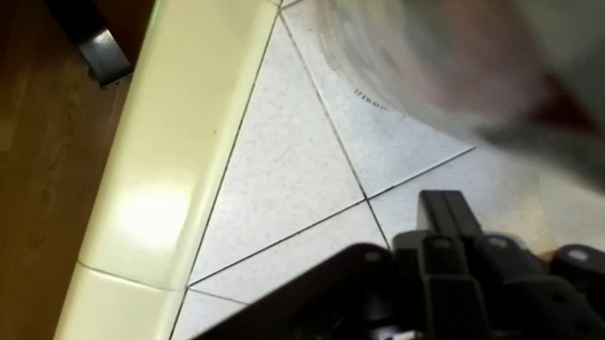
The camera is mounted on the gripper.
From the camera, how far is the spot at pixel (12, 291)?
Roughly 119.6 cm.
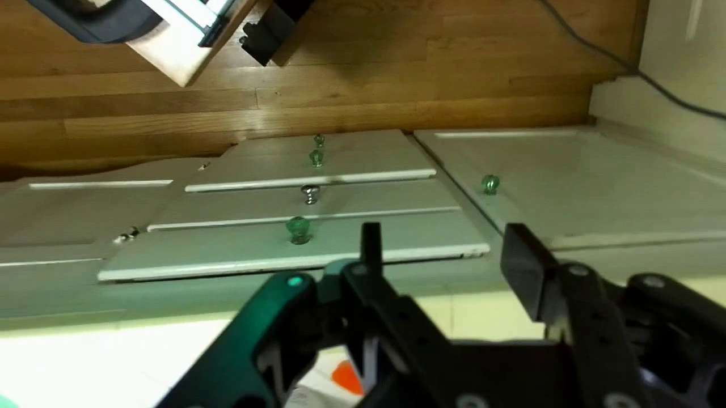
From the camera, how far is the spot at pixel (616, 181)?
Roughly 72.2 cm.
